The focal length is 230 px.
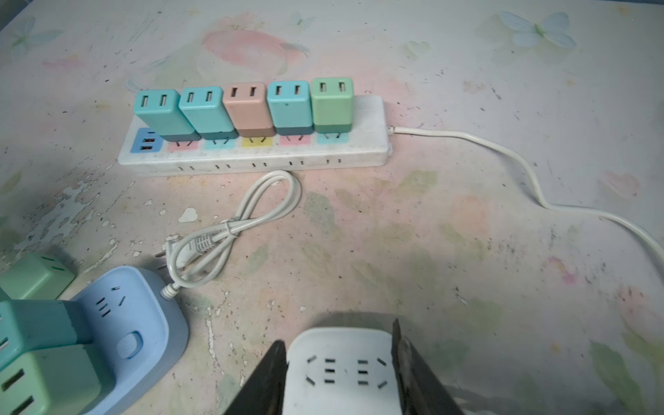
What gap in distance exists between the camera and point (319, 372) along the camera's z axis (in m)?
0.18

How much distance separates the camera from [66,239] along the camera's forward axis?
260 millimetres

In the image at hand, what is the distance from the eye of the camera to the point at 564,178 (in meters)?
0.27

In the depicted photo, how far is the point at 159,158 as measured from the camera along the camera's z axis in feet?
0.85

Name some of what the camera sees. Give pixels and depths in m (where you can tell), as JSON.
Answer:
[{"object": "long white power strip", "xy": [366, 118], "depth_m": 0.267}, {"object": "small looped white cord", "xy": [230, 230]}, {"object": "white socket cube", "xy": [341, 370], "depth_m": 0.177}]

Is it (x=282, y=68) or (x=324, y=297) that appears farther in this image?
(x=282, y=68)

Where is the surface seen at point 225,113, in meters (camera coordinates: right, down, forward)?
(-0.113, -0.097, 0.234)

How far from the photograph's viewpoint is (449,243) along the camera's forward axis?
0.24 meters

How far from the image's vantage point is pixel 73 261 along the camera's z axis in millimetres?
251

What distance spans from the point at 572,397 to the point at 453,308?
0.11 metres

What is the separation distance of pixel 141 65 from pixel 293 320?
0.44 metres

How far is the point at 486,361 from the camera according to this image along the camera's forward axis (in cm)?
20.3

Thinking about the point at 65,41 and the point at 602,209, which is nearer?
the point at 602,209

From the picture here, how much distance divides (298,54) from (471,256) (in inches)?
14.11

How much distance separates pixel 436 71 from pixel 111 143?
457 millimetres

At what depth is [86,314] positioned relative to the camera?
200mm

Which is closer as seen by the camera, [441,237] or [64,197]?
[441,237]

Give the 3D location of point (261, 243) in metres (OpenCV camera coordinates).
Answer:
(-0.081, 0.027, 0.249)
